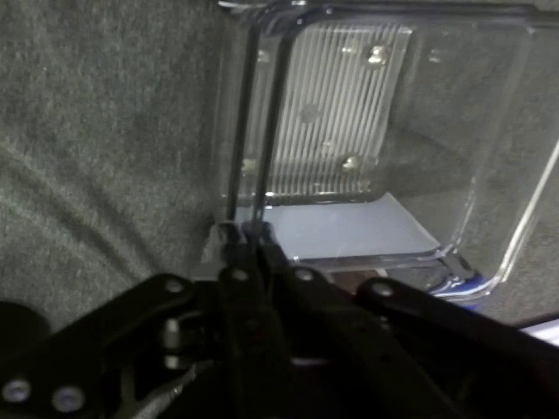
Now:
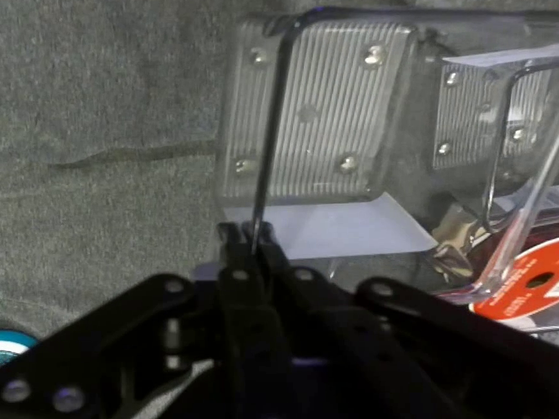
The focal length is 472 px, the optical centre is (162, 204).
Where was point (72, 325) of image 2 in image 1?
on the gripper
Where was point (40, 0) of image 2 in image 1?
out of view
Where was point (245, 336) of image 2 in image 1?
on the gripper
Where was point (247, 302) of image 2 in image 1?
on the gripper
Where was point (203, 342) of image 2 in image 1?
on the gripper
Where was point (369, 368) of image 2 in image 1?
on the gripper
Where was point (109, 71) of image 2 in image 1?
out of view
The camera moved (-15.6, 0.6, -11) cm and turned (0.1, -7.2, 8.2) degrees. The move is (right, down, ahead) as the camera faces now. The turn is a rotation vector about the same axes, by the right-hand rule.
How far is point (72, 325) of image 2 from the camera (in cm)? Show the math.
Match in image 1: it moves with the camera, so can't triangulate
Estimated depth ≈ 10.3 cm
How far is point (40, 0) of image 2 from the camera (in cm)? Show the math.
Match in image 1: out of view, so can't triangulate
Estimated depth ≈ 28.1 cm
